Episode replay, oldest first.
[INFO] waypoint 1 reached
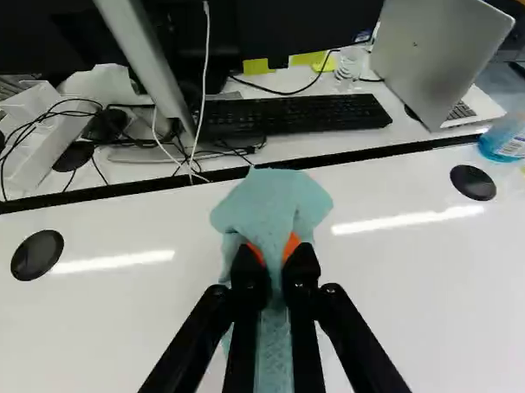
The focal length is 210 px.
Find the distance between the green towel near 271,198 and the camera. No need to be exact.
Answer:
146 millimeters
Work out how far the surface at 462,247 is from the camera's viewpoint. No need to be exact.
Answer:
329 millimeters
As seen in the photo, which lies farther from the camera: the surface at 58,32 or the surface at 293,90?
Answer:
The surface at 293,90
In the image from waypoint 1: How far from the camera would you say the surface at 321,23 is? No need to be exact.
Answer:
363 millimeters
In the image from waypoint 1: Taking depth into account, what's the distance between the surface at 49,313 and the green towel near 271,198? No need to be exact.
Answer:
393 millimeters
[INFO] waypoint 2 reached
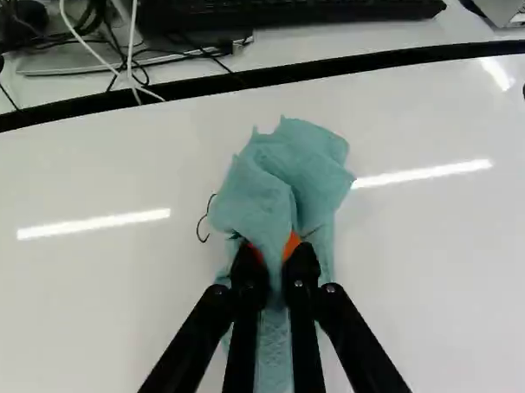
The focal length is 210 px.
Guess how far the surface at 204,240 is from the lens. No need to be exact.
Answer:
216 millimeters
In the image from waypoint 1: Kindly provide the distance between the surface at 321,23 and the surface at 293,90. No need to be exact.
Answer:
205 millimeters
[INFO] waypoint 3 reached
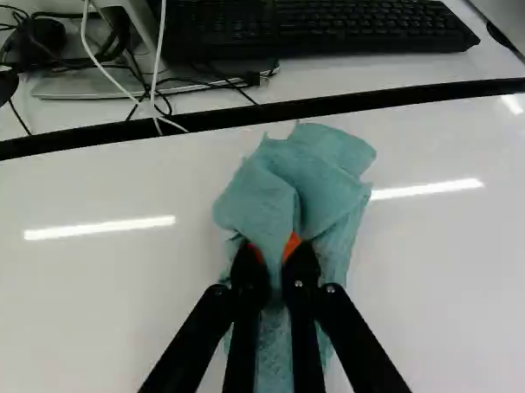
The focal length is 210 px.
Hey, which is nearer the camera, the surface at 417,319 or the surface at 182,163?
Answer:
The surface at 417,319
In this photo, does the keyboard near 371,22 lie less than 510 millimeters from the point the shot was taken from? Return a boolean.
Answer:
True
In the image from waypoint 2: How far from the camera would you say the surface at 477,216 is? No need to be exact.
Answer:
207 millimeters
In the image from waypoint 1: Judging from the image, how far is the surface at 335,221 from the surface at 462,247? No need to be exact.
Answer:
218 millimeters
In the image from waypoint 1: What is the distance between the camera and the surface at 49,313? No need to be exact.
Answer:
304 millimeters
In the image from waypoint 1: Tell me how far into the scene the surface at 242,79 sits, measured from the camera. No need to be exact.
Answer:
599 millimeters
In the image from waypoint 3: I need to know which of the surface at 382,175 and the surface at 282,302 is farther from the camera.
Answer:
The surface at 382,175
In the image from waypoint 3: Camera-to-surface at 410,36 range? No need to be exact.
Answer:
274 millimeters
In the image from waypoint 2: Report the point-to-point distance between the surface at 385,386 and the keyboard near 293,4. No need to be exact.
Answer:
400 millimeters
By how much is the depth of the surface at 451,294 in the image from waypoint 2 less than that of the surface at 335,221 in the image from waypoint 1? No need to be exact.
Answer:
186 millimeters
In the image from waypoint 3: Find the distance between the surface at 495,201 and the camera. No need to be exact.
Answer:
212 millimeters
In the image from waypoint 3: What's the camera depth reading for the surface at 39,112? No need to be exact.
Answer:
285 millimeters
